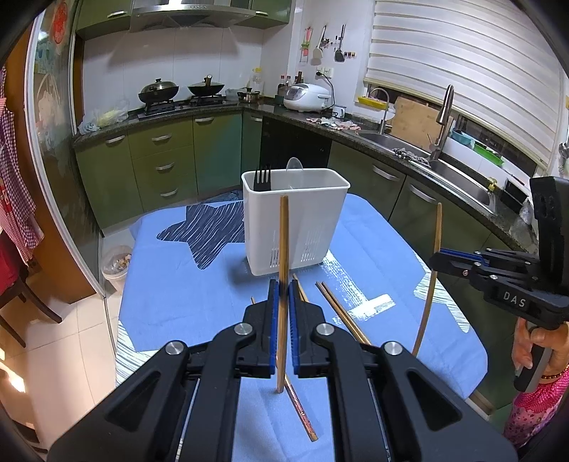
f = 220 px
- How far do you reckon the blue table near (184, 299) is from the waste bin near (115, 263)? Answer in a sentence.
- The direct distance between the blue table near (184, 299) and the waste bin near (115, 263) works out to 40.1 inches.
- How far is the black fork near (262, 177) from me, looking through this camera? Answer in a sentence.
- Along the camera's viewing axis, the black fork near (262, 177) is 11.9 inches out.
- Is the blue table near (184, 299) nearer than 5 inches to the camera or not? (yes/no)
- no
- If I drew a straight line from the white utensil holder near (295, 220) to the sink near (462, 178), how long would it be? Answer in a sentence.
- In the real scene, the white utensil holder near (295, 220) and the sink near (462, 178) are separated by 40.3 inches, point to point.
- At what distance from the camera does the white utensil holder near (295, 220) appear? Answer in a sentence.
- The range from the camera to the white utensil holder near (295, 220) is 11.6 inches.
